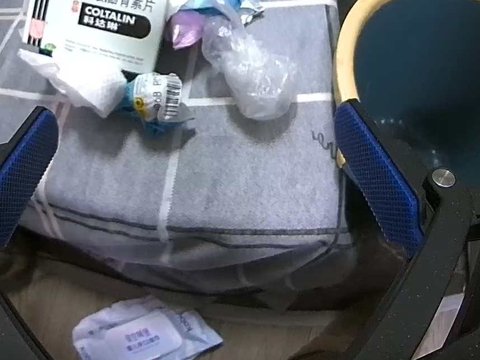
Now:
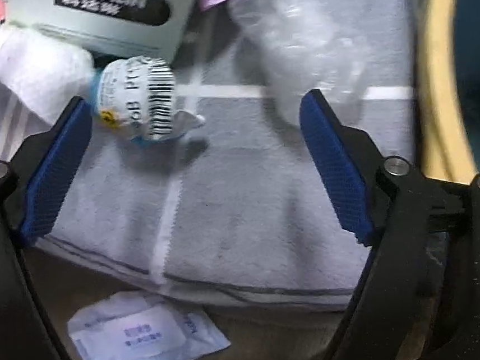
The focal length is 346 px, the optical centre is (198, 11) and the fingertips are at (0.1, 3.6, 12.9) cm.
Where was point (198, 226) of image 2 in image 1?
[191, 188]
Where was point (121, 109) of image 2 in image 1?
[149, 96]
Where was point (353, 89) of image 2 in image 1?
[282, 90]
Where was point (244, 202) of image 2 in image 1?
[220, 171]
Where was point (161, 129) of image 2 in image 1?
[171, 112]
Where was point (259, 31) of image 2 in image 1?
[222, 62]
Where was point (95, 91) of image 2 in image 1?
[131, 87]
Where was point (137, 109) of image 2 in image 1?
[159, 96]
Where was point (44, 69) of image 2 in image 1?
[90, 78]
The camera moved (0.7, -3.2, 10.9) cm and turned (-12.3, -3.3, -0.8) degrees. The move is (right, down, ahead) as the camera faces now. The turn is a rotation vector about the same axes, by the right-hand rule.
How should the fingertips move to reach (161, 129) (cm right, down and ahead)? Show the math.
In image 1: (171, 112)
Lens distortion: small
Corrected for the turn = (171, 112) rotated by (12.3, 3.3, 0.8) degrees = (191, 35)
Shift in y = 35 - 129 = -94 px
Pixels from centre = 35 - 11 = 24 px
Depth = (focal length * move down - pixels from centre * move ahead) / shift = (346 * (-3.2) - 24 * 10.9) / (-94) = (-1107.2 - 261.6) / (-94) = -1368.8 / (-94) = 14.6 cm
Right of the camera: about -1.6 cm
Down from the camera: about 5.2 cm
From the fingertips = (right, down, depth) - fingertips = (-1.6, 5.2, 14.6) - (0.1, 3.6, 12.9) = (-1.7, 1.6, 1.7) cm
Between the fingers? no
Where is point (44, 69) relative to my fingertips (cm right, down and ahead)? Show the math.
In image 1: (90, 78)
Lens distortion: too large to triangulate
Depth by eye: about 15.7 cm
Right of the camera: about -7.6 cm
Down from the camera: about 2.9 cm
From the fingertips = (right, down, depth) - fingertips = (-7.6, 2.9, 15.7) - (0.1, 3.6, 12.9) = (-7.7, -0.7, 2.8) cm
Between the fingers? no
